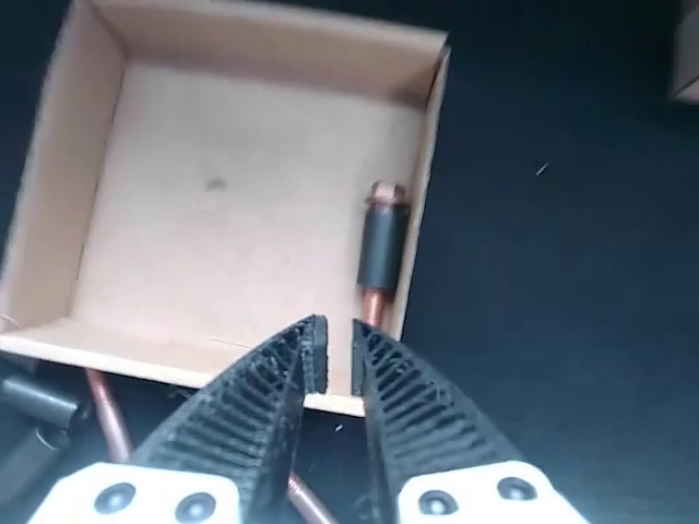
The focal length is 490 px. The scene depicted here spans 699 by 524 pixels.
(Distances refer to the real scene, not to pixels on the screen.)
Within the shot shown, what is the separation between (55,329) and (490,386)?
7.65 inches

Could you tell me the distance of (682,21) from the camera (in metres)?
0.223

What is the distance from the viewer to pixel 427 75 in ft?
0.727

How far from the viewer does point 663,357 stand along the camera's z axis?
0.698 feet

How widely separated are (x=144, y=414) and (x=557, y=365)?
0.627ft

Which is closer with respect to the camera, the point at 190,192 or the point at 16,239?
the point at 16,239

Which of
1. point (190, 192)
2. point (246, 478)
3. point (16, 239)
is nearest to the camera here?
point (246, 478)

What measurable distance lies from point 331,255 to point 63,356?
11.7cm

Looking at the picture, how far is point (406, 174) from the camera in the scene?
231 millimetres

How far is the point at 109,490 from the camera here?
0.075 m

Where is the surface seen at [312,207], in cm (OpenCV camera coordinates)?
(-1.5, -2.2, 23.4)

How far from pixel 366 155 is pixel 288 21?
66mm

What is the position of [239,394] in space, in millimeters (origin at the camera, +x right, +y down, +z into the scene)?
(-21, 28, 100)

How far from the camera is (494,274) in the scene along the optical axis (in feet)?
0.732

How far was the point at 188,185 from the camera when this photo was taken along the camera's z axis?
0.784ft

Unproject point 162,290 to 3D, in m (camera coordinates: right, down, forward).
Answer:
(-0.087, 0.017, 0.237)

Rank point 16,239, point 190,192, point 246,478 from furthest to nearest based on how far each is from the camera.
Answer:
point 190,192, point 16,239, point 246,478

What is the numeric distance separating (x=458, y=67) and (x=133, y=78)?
153mm

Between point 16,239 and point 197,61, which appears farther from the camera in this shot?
point 197,61

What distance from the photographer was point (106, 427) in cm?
23.1

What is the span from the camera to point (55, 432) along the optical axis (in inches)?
9.34

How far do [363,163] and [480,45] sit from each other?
77mm
